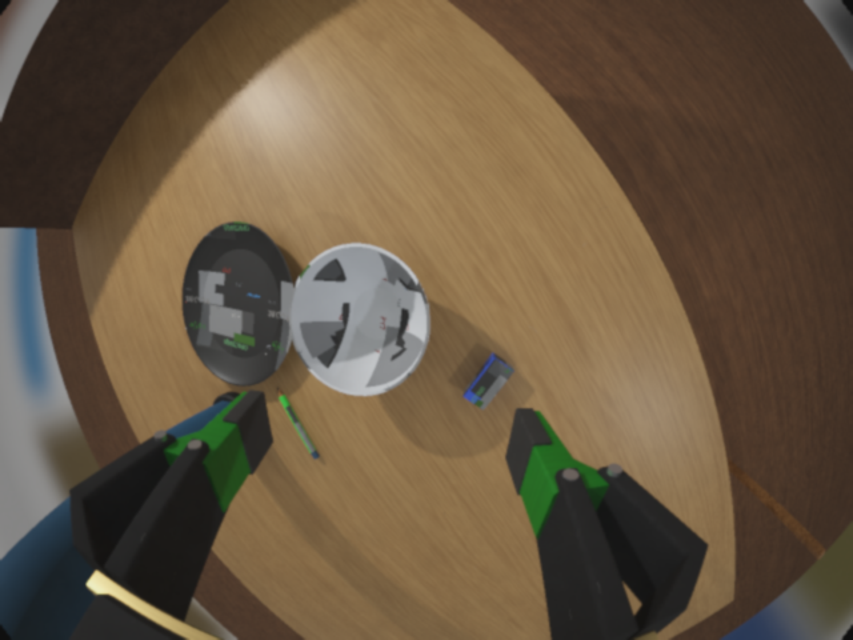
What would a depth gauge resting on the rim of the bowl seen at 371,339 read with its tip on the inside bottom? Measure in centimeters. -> 6.9
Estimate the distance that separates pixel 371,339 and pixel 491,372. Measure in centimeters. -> 13.9
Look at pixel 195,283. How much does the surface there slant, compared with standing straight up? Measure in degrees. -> 64
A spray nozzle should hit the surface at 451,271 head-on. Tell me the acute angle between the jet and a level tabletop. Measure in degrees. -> 90
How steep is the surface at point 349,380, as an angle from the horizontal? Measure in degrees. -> 72
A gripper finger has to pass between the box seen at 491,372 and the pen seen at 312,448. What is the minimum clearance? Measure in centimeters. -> 22.2
